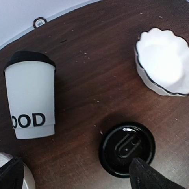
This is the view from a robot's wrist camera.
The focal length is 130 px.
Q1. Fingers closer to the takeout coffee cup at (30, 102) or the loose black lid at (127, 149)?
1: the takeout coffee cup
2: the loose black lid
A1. 1

